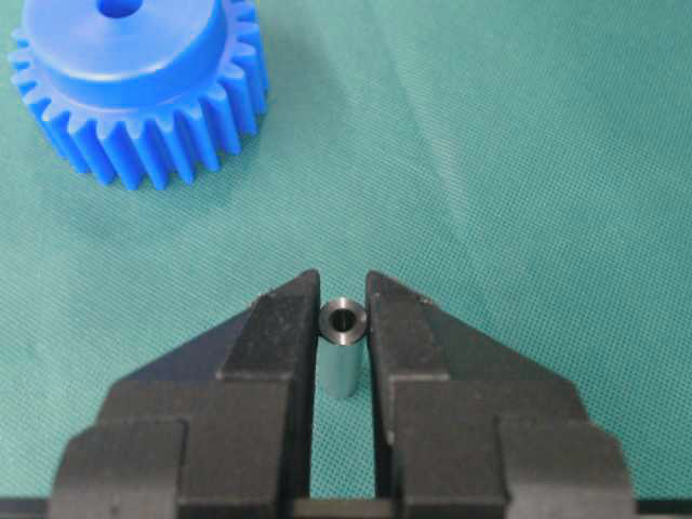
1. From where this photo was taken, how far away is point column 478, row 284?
8.4 in.
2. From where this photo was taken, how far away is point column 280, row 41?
10.2 in.
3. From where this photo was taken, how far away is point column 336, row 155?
9.3 in.
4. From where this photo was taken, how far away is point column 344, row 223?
8.9 in.
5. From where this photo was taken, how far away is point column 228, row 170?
9.2 in.
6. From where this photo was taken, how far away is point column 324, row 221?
8.9 in.
